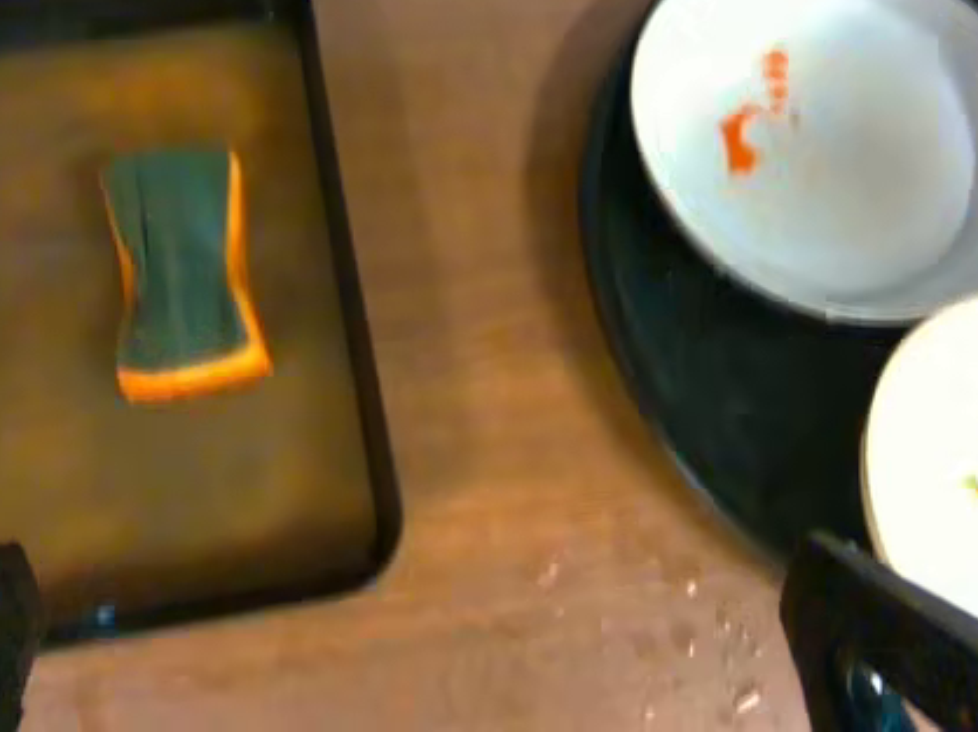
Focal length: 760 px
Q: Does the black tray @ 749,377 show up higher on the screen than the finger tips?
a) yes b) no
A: a) yes
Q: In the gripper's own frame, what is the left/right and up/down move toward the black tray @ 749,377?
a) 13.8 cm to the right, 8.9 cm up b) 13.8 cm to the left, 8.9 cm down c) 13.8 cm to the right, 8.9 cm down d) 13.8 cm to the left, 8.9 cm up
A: c) 13.8 cm to the right, 8.9 cm down
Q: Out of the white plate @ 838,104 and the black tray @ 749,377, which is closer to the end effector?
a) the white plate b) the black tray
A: b) the black tray
